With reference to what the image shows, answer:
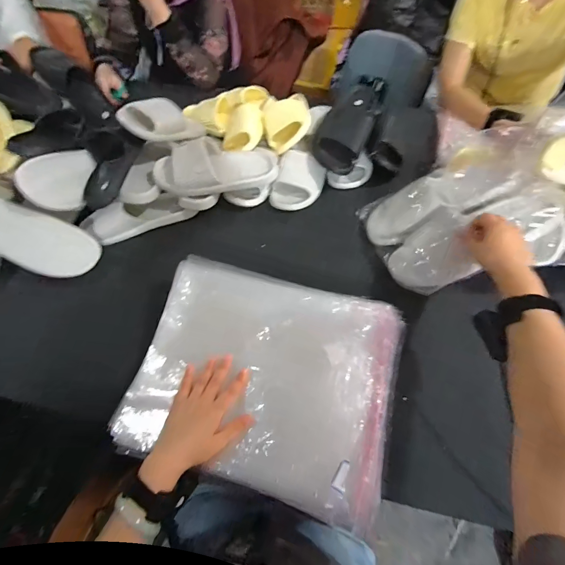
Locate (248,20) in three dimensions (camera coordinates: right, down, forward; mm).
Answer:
(-135, -1038, 1226)

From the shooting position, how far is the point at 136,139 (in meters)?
0.682

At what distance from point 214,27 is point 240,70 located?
402 mm

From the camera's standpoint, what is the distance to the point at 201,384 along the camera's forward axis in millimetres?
499

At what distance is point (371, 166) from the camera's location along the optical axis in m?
0.745

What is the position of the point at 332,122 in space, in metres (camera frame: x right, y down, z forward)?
(0.117, -0.376, 0.730)

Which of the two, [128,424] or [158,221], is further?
[158,221]

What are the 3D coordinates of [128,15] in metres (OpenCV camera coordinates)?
(-0.495, -0.861, 0.997)

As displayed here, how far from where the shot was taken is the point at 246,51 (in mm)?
1302

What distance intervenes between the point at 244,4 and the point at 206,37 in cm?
45.8

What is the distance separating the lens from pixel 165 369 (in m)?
0.506

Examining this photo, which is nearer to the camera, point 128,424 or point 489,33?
point 128,424

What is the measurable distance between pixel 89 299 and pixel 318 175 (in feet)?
2.088

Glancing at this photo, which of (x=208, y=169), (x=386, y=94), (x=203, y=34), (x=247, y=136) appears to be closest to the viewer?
(x=208, y=169)

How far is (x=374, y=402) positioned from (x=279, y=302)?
0.220 metres

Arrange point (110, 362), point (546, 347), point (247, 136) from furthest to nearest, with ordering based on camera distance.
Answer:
point (110, 362) → point (247, 136) → point (546, 347)

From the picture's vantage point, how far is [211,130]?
33.45 inches

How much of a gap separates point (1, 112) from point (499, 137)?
1.087 metres

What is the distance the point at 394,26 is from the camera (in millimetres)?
1822

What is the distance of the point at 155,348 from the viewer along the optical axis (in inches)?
20.18

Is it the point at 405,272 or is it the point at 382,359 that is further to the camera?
the point at 405,272

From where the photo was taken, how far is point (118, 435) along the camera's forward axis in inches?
17.72

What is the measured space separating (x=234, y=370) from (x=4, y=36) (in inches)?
56.64
